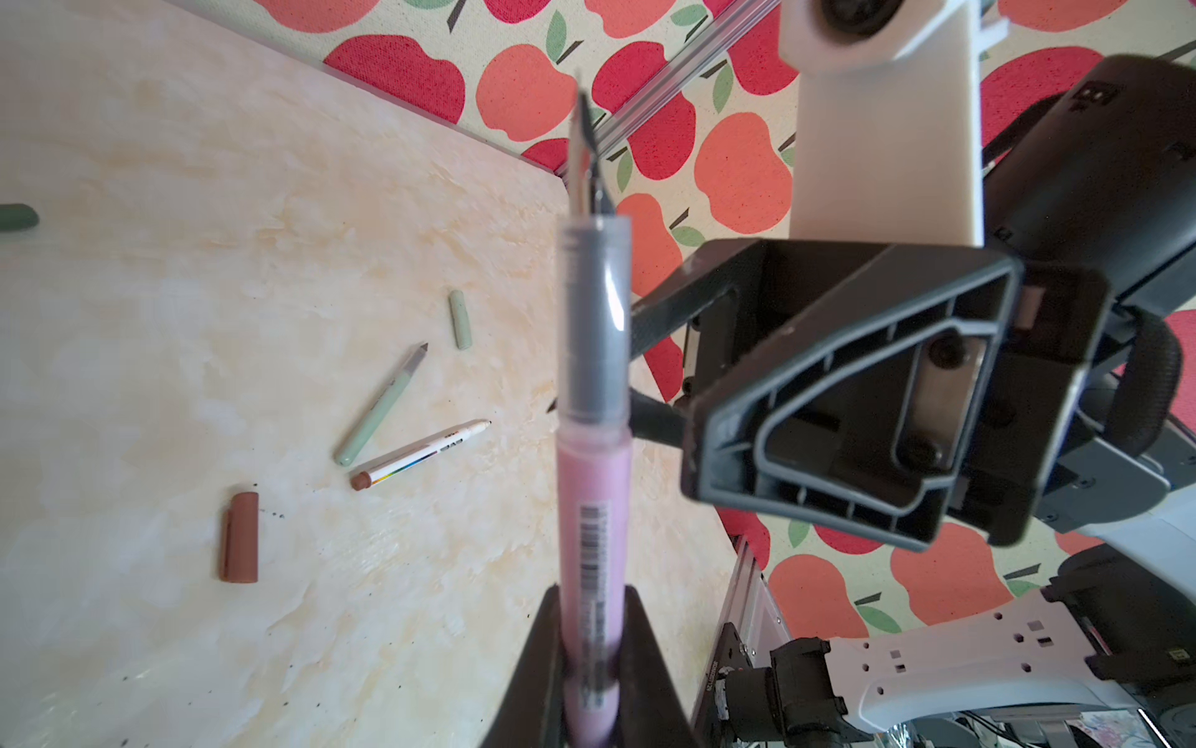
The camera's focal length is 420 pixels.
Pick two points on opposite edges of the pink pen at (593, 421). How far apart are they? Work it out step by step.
Physical span ≈ 1.0 cm
Edge pixels: (559, 421), (628, 421)
Apparent span = 628 - 559 = 69 px
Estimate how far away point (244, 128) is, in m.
0.314
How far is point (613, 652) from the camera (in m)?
0.073
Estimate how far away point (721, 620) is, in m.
0.579
